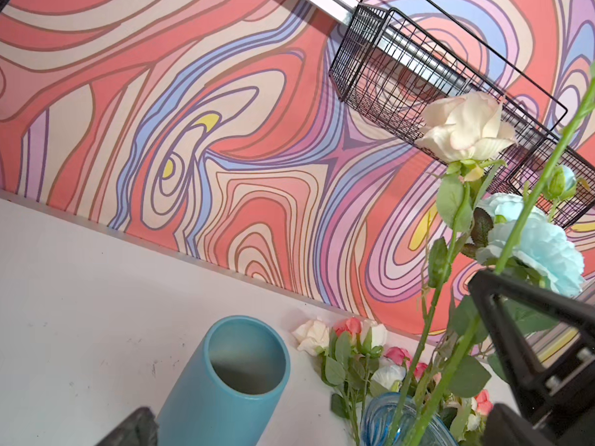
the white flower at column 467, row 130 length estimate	6.9 cm
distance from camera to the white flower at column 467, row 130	27.6 cm
